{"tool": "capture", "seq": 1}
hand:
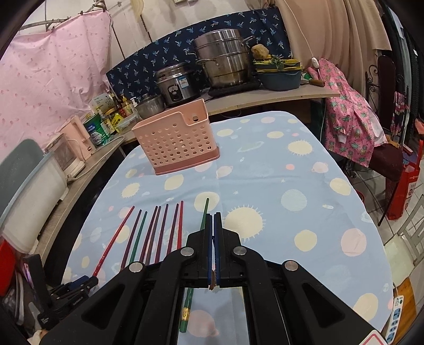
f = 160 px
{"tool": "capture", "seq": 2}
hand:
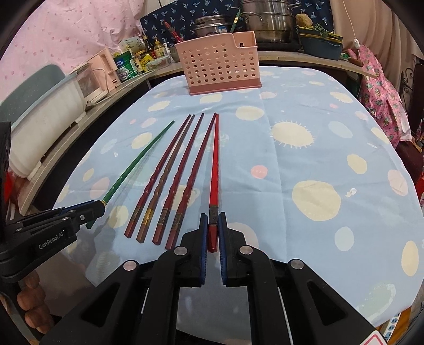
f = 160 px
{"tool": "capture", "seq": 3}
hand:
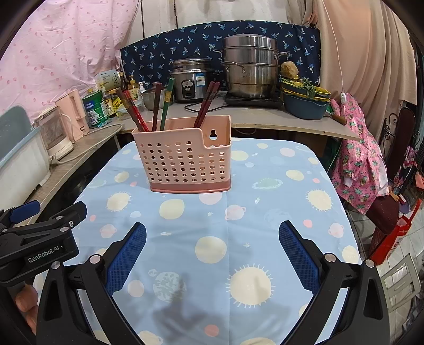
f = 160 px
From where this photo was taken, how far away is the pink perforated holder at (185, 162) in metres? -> 0.304 m.
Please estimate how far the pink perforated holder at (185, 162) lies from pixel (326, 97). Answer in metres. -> 0.647 m.
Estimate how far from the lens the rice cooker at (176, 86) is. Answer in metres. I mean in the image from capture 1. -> 0.831 m.
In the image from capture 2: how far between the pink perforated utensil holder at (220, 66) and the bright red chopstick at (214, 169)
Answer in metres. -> 0.276 m.
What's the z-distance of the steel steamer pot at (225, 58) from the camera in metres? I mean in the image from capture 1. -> 0.641 m.
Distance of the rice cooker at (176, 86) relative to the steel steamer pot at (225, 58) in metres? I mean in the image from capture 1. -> 0.335 m.
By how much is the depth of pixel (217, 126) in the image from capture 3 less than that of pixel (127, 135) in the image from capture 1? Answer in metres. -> 0.481 m.
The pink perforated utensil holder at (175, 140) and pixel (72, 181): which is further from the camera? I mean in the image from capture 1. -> Pixel (72, 181).
